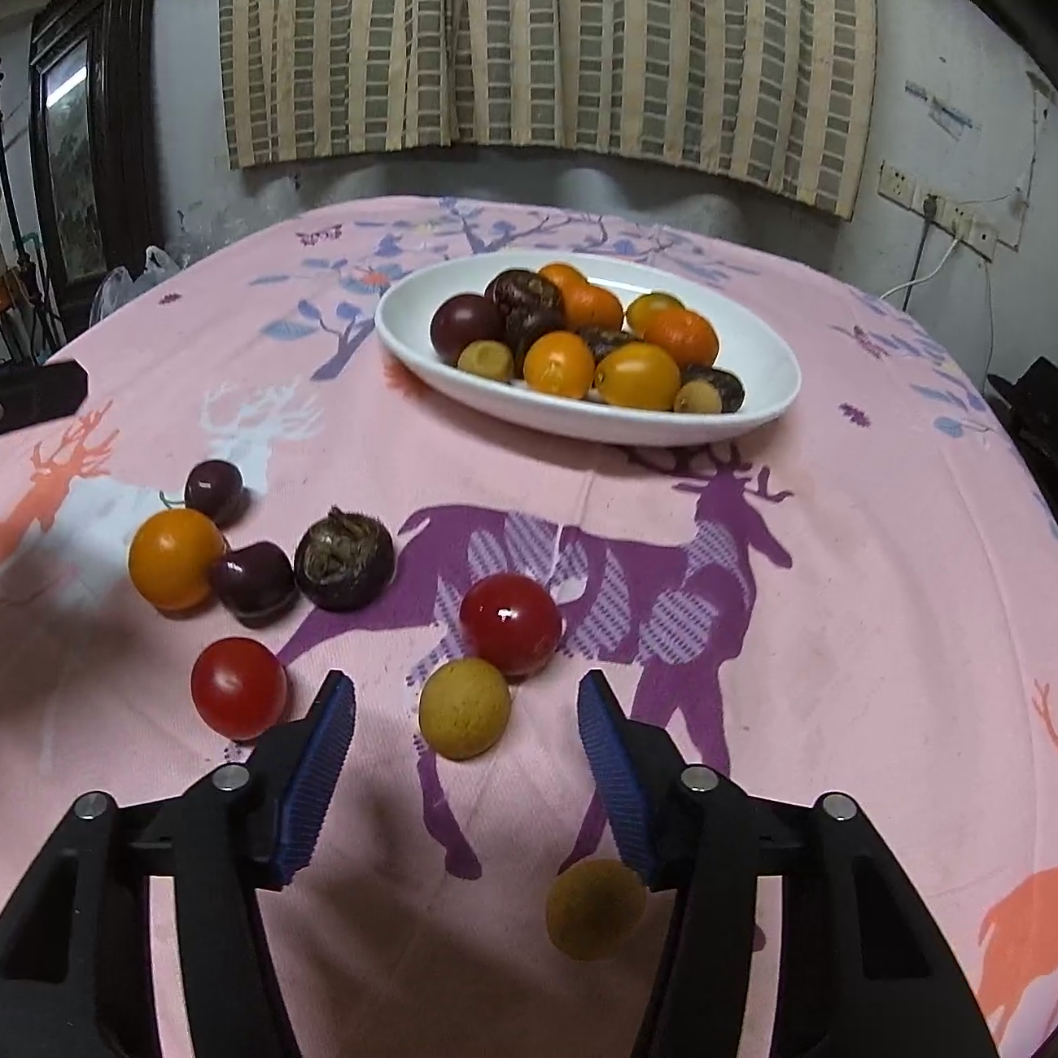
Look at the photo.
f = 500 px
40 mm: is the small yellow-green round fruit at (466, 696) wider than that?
Nope
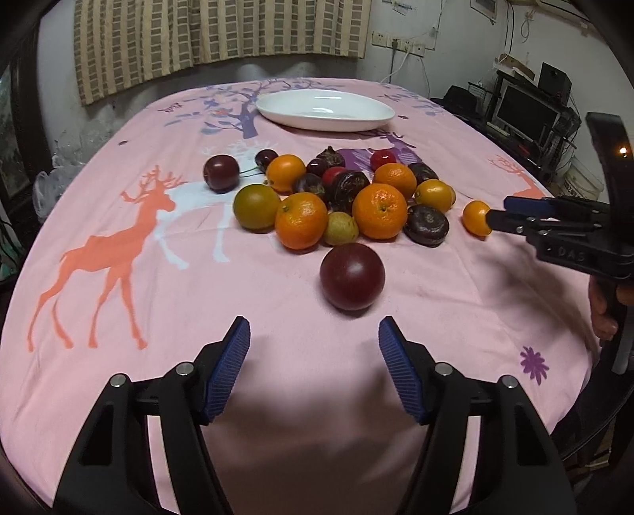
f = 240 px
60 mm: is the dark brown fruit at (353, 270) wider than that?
Nope
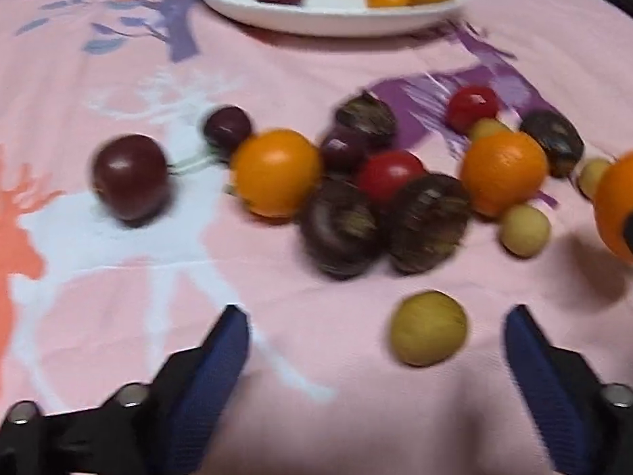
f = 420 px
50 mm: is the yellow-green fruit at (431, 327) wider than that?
Nope
